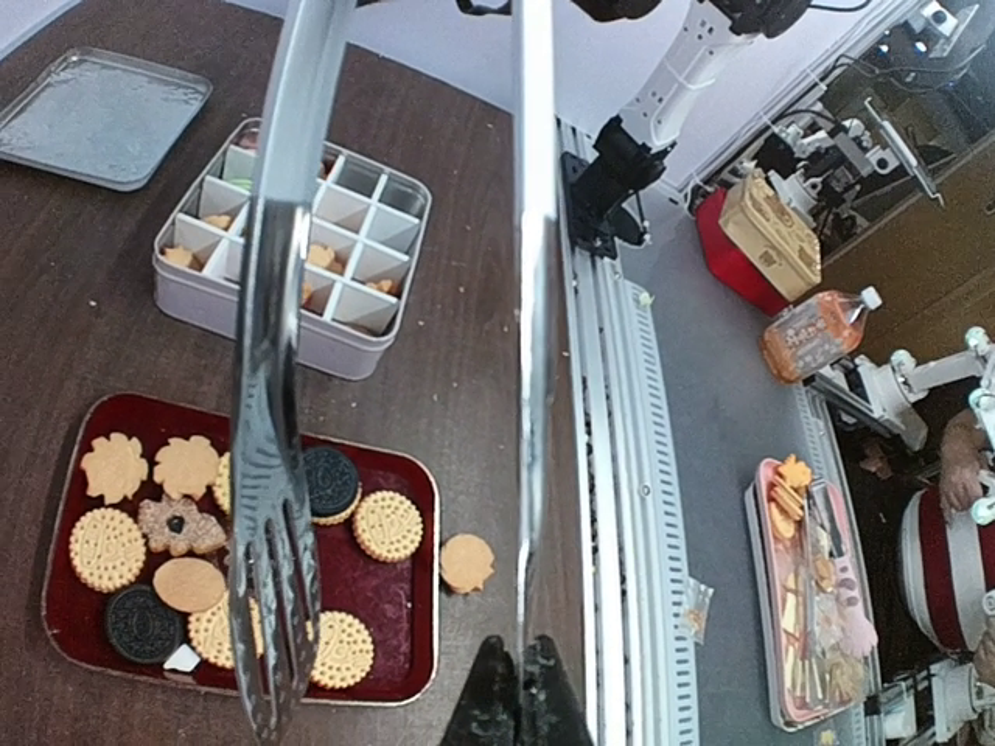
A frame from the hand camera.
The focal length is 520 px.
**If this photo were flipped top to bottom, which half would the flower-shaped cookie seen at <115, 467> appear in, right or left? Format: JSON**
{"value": "left"}

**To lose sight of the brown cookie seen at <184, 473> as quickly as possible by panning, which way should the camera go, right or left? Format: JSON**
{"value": "right"}

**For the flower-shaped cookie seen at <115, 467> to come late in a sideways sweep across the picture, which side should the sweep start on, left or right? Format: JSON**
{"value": "right"}

